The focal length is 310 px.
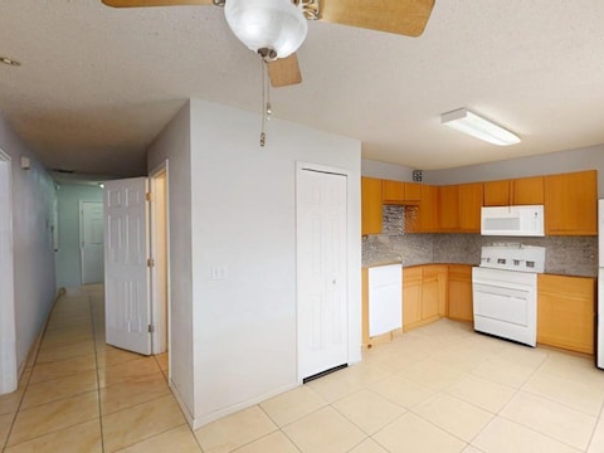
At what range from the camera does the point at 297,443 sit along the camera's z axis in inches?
82.8

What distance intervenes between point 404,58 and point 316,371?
2.70 metres

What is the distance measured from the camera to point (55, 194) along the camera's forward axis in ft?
23.6

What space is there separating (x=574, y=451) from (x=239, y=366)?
237cm

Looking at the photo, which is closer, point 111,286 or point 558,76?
point 558,76

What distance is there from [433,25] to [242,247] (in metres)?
1.93

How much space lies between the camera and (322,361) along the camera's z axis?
9.89 ft

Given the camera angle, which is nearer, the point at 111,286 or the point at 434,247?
the point at 111,286

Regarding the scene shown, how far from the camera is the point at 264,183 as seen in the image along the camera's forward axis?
2.65 meters

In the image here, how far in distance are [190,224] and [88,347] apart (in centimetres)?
281

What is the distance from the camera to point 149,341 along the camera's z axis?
12.3ft

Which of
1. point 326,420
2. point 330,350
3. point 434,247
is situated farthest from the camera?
point 434,247

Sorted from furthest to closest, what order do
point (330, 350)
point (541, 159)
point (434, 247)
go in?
point (434, 247), point (541, 159), point (330, 350)

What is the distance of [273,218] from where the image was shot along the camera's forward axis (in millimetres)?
2703

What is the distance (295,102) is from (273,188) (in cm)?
72

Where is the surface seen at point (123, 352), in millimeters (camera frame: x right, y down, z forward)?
(-2020, 1467, 3878)

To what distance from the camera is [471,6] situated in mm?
1218

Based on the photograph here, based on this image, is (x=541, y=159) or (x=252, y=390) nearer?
(x=252, y=390)

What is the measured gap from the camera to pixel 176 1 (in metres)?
0.96

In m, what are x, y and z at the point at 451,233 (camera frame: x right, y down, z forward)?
(2.46, 0.11, 4.79)

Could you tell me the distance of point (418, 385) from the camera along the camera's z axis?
8.94 ft

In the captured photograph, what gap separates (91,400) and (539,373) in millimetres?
4082

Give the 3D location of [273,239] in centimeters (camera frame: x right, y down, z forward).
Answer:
(-22, 11, 271)
